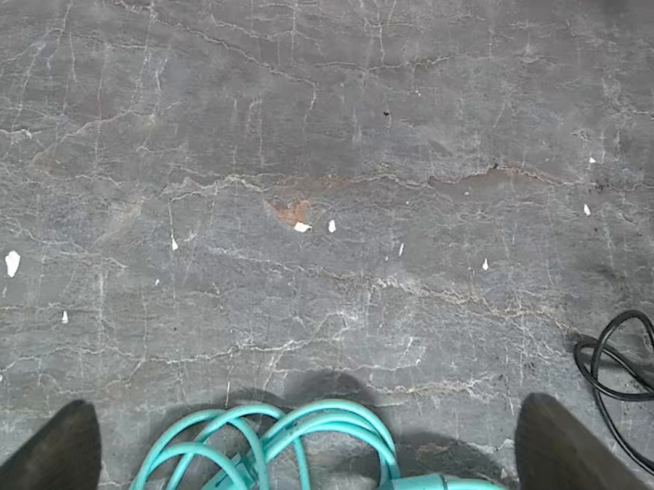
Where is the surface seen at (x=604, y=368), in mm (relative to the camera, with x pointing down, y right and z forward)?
(48, 122, 240)

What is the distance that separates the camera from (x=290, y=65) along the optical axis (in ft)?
0.814

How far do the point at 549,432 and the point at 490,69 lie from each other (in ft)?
0.674

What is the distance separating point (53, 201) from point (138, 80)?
0.067 m

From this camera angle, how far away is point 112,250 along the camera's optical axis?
23.0 centimetres

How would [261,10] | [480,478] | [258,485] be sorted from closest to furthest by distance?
1. [258,485]
2. [480,478]
3. [261,10]

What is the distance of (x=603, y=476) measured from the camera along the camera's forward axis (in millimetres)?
80

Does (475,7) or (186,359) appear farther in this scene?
(475,7)

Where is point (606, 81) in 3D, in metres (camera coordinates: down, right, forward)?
(-0.082, 0.147, 0.260)

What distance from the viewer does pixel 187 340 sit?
22.9 cm

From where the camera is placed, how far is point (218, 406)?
22.6cm

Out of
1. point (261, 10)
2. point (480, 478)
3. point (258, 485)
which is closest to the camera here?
point (258, 485)

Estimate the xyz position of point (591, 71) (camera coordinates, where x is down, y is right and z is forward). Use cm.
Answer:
(-8.7, 13.9, 26.0)

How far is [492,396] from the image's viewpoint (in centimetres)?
23.5

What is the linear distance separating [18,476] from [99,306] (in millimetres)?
160

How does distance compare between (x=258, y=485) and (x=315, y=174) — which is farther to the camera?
(x=315, y=174)

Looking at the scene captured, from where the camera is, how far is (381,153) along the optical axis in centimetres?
24.6

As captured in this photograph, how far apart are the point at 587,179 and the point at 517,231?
4.5 centimetres

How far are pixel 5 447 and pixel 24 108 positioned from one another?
140 millimetres

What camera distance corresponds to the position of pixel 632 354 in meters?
0.242

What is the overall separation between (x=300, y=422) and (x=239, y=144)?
0.387 feet

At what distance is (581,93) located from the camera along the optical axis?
25.8 centimetres
